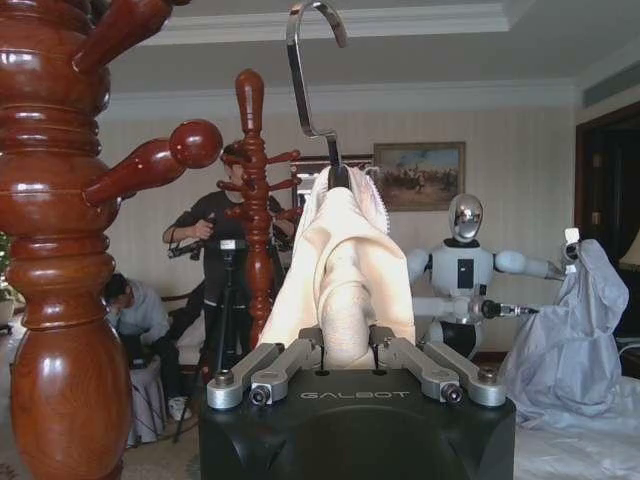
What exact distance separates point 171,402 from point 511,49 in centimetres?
347.6

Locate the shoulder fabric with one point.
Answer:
[346,270]

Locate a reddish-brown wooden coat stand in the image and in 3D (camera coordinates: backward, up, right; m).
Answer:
[60,249], at (-0.289, -0.003, -0.194)

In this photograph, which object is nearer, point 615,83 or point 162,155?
point 162,155

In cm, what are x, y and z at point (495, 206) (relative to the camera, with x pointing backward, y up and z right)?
(-354.1, 35.2, 156.2)

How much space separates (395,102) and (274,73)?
3.636ft

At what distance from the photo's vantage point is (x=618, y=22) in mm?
2453

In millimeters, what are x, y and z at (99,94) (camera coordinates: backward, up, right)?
(-308, 119, -176)

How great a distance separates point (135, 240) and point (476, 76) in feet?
11.063

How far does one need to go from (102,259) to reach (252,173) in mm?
916

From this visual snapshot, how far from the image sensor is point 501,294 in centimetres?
358.0

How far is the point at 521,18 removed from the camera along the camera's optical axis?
234.1 centimetres

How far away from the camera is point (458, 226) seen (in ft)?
5.934

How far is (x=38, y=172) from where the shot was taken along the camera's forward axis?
276 millimetres

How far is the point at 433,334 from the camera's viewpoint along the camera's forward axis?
6.520 ft

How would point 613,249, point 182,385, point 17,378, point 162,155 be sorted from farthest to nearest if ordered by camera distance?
point 613,249 > point 182,385 > point 17,378 > point 162,155

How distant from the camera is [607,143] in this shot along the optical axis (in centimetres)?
329.3

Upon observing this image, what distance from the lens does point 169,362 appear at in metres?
2.802
